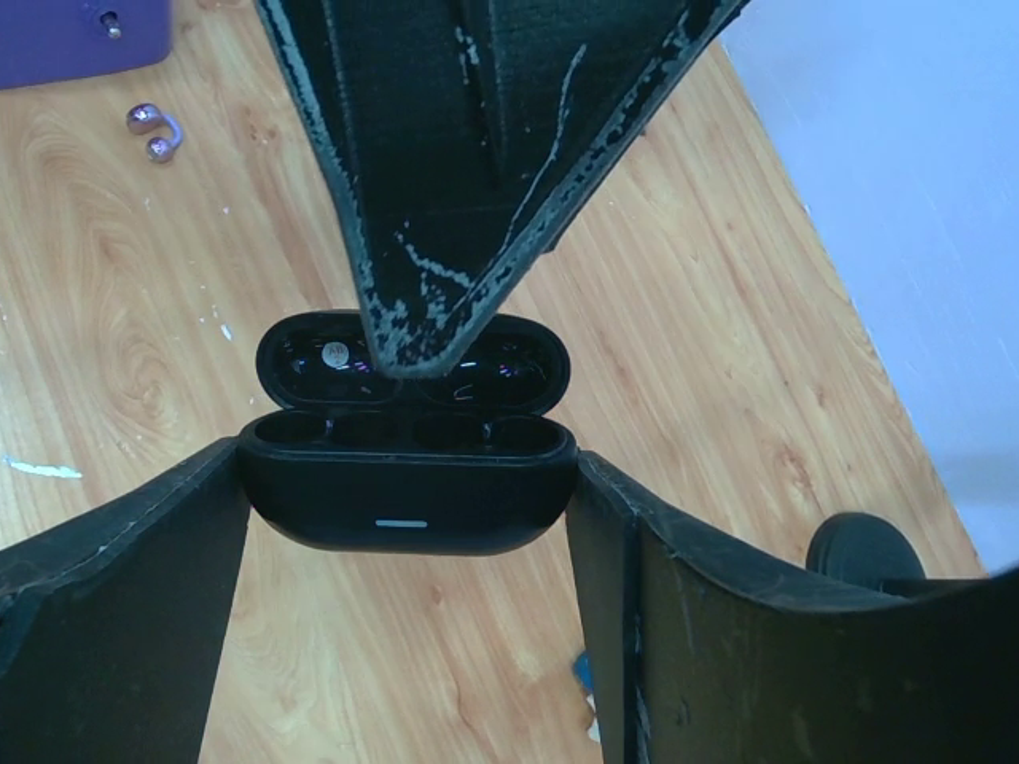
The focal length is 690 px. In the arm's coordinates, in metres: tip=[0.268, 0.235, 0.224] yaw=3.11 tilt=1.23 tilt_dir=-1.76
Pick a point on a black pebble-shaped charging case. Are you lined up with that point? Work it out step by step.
Black pebble-shaped charging case: pixel (392, 465)
Going straight down, the gripper lands at: (407, 460)
Gap right in the image ≈ -0.011 m
Gap up in the image ≈ -0.005 m
Image right, in the arm's axes = (cos(yaw), sin(yaw)) = (cos(3.11), sin(3.11)) = (-1.000, 0.032)
Image up, in the arm's axes = (-sin(yaw), cos(yaw)) = (-0.032, -1.000)
Move = gap right * image right + gap up * image up = -0.011 * (-1.000, 0.032) + (-0.005) * (-0.032, -1.000) = (0.011, 0.005) m
New position = tip + move = (0.268, 0.235) + (0.011, 0.005) = (0.279, 0.240) m
Length of the move = sqrt(0.011^2 + 0.005^2) = 0.012 m
Lined up (within 0.02 m)? 0.012 < 0.02, so yes
